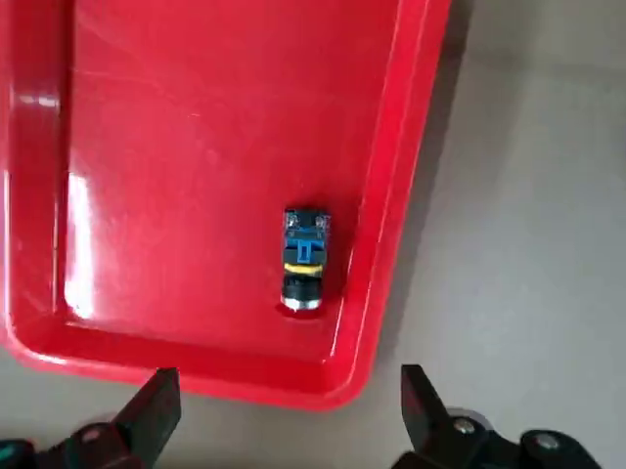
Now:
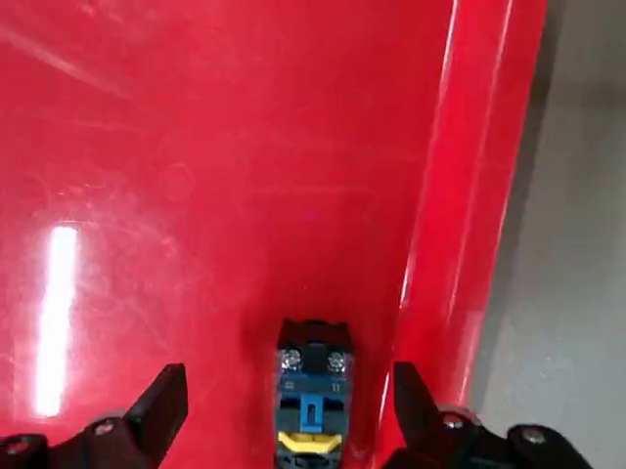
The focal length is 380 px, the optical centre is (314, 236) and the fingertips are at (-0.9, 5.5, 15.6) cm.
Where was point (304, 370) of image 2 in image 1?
[300, 225]
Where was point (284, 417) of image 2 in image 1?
[288, 254]
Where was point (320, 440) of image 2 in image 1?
[309, 267]
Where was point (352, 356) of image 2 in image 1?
[329, 219]
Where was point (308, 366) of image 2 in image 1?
[302, 224]
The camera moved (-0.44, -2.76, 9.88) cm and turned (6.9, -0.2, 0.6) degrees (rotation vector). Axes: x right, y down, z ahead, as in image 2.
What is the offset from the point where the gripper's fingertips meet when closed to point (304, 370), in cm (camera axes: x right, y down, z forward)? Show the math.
Match in image 1: (300, 225)
Lens distortion: small
With the camera's turn undone = (300, 225) rotated by (-6.9, 0.2, -0.6) degrees = (301, 271)
Disparity in y = 271 − 370 = -99 px
Pixels from centre = 271 − 236 = 35 px
Depth = (focal length × move down − pixels from centre × move ahead) / disparity = (380 × (-2.76) − 35 × 9.88) / (-99) = (-1048.8 − 345.8) / (-99) = -1394.6 / (-99) = 14.1 cm
Right of the camera = (x − centre x) × depth / focal length = (304 − 314) × 14.1 / 380 = -0.4 cm
Down from the camera = (y − centre y) × depth / focal length = (370 − 236) × 14.1 / 380 = 5.0 cm
Offset = (right, down, depth) − fingertips = (-0.4, 5.0, 14.1) − (-0.9, 5.5, 15.6) = (0.5, -0.5, -1.5) cm
Between the fingers? yes
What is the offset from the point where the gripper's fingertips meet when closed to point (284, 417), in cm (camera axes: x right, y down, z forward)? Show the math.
Match in image 1: (288, 254)
Lens distortion: small
With the camera's turn undone = (288, 254) rotated by (-6.9, 0.2, -0.6) degrees = (289, 301)
Disparity in y = 301 − 417 = -116 px
Pixels from centre = 301 − 236 = 65 px
Depth = (focal length × move down − pixels from centre × move ahead) / disparity = (380 × (-2.76) − 65 × 9.88) / (-116) = (-1048.8 − 642.2) / (-116) = -1691 / (-116) = 14.6 cm
Right of the camera = (x − centre x) × depth / focal length = (284 − 314) × 14.6 / 380 = -1.2 cm
Down from the camera = (y − centre y) × depth / focal length = (417 − 236) × 14.6 / 380 = 7.0 cm
Offset = (right, down, depth) − fingertips = (-1.2, 7.0, 14.6) − (-0.9, 5.5, 15.6) = (-0.3, 1.5, -1.0) cm
Between the fingers? maybe
